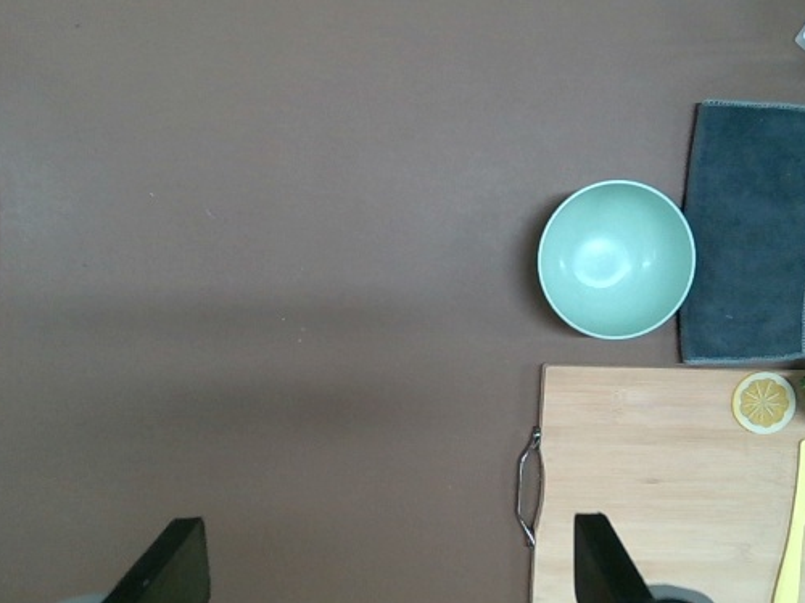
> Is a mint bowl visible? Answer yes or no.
yes
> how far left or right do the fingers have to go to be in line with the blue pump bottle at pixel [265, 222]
not found
